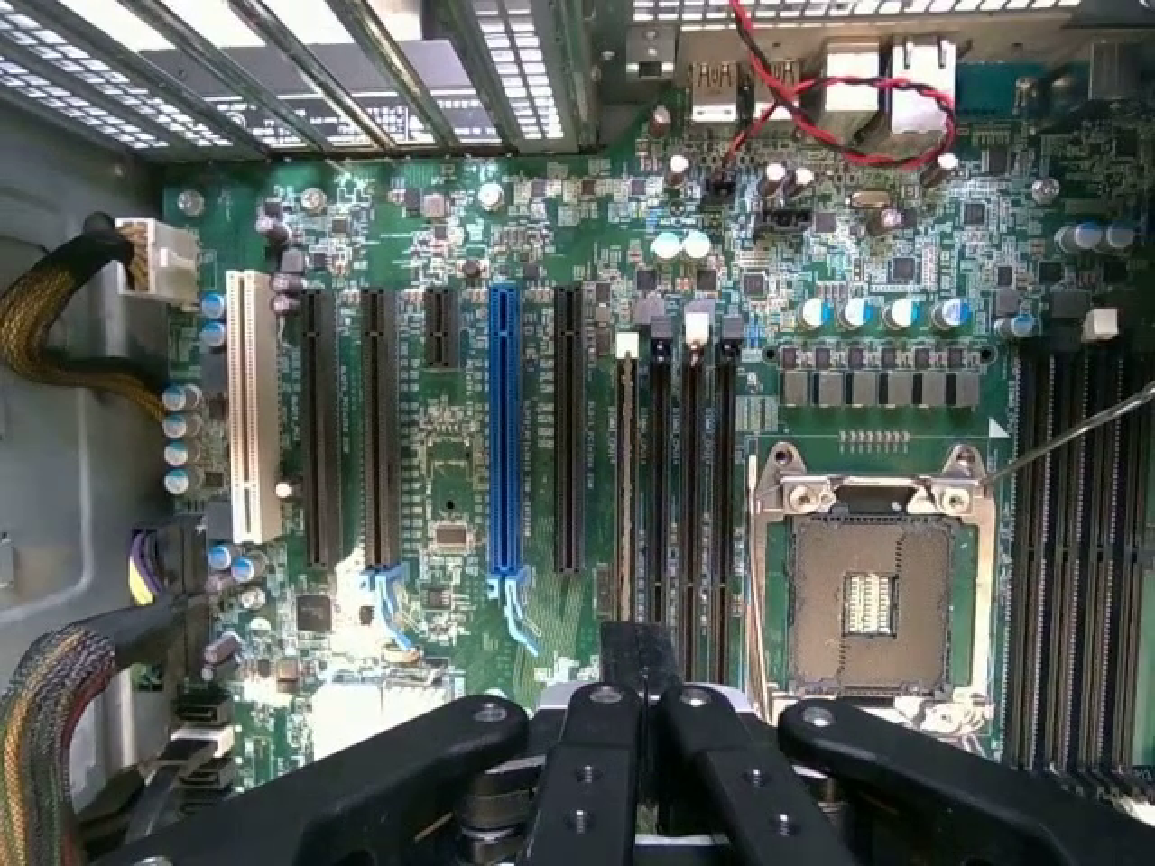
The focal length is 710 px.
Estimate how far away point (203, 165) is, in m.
0.23
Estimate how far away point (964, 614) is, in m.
0.22
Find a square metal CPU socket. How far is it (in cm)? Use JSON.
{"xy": [872, 576], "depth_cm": 22.3}
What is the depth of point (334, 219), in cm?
22.7
